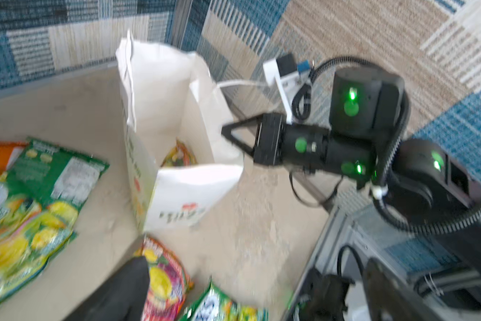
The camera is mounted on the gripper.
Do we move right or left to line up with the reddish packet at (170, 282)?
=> That's left.
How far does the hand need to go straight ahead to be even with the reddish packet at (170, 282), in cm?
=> Around 20.2 cm to go.
